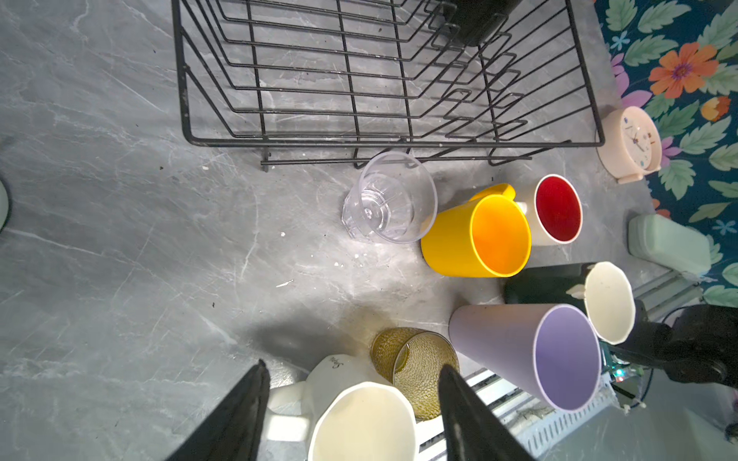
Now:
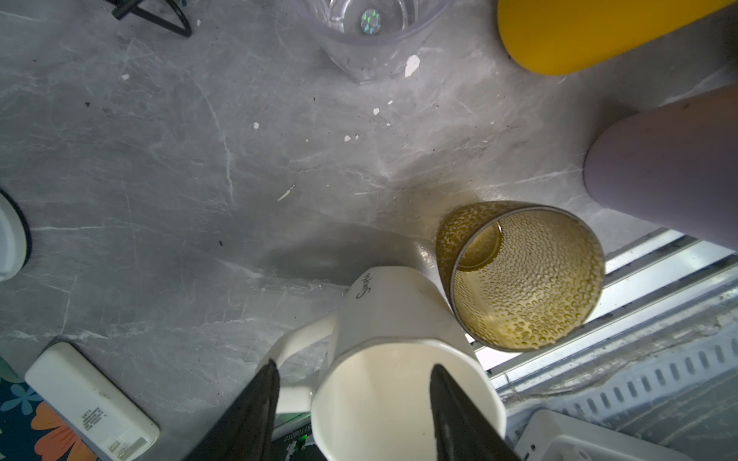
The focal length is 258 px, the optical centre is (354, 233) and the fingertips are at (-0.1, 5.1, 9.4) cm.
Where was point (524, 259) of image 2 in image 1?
[420, 370]
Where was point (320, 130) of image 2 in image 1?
[322, 253]
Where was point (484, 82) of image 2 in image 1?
[411, 264]
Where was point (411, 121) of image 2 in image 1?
[373, 268]
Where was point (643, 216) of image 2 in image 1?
[473, 356]
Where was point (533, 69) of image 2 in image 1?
[432, 267]
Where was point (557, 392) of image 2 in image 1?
out of view
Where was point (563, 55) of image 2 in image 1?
[446, 268]
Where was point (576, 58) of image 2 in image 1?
[450, 270]
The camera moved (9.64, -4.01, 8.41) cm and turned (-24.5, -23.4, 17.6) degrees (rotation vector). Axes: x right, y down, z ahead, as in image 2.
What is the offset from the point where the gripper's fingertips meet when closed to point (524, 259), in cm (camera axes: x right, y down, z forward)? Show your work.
Match in image 1: (420, 370)
Lens distortion: small
Without the rotation = (420, 370) rotated by (24.5, 23.4, -17.6) degrees = (565, 219)
Shift in x = 565 - 524 = 41 px
Pixels from centre = 565 - 354 = 211 px
Depth = (focal length · move right - pixels from centre · move ahead) / shift = (258 · 9.64 - 211 · 8.41) / 41 = (2487.12 - 1774.51) / 41 = 712.61 / 41 = 17.4 cm
Right of the camera = (x - centre x) · depth / focal length = (524 - 354) · 17.4 / 258 = 11.5 cm
Down from the camera = (y - centre y) · depth / focal length = (259 - 233) · 17.4 / 258 = 1.8 cm
Offset = (right, down, depth) - fingertips = (11.5, 1.8, 17.4) - (-0.1, 5.1, 9.4) = (11.6, -3.3, 8.0) cm
Between the fingers? no
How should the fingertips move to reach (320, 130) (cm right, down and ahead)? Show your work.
Match in image 1: (322, 253)
Lens distortion: small
Without the rotation = (322, 253) rotated by (24.5, 23.4, -17.6) degrees = (421, 130)
Shift in x = 421 - 320 = 101 px
Pixels from centre = 421 - 354 = 67 px
Depth = (focal length · move right - pixels from centre · move ahead) / shift = (258 · 9.64 - 67 · 8.41) / 101 = (2487.12 - 563.47) / 101 = 1923.65 / 101 = 19.0 cm
Right of the camera ≈ -2.5 cm
Down from the camera ≈ -7.2 cm
Offset = (right, down, depth) - fingertips = (-2.5, -7.2, 19.0) - (-0.1, 5.1, 9.4) = (-2.4, -12.3, 9.6) cm
Between the fingers? no
